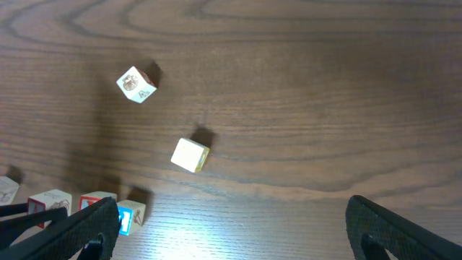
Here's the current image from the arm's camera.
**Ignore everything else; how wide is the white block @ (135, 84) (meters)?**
Roughly 0.035 meters.

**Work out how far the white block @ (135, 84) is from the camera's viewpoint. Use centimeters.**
28.3 centimeters or so.

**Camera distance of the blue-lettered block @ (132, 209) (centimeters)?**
Somewhere near 26.9 centimeters.

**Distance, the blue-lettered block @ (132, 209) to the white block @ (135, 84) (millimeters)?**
About 148 millimeters.

